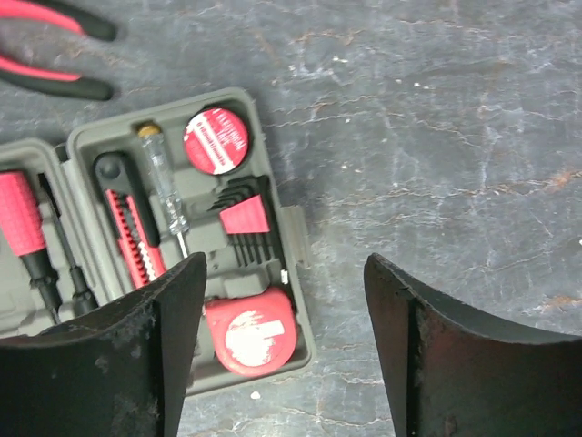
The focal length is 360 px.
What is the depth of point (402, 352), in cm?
10.4
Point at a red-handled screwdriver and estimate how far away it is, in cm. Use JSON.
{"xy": [21, 222], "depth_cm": 23.1}
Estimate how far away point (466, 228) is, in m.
0.273
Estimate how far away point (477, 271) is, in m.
0.280
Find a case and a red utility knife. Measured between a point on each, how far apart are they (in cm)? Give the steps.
Case: at (235, 278), depth ≈ 24.7 cm
Red utility knife: at (115, 170), depth ≈ 23.0 cm
Gap across the image ≈ 10.4 cm
Depth gap = 24.7 - 23.0 = 1.7 cm
Straight-line distance = sqrt(gap across the image^2 + depth gap^2) = sqrt(10.4^2 + 1.7^2) = 10.5 cm
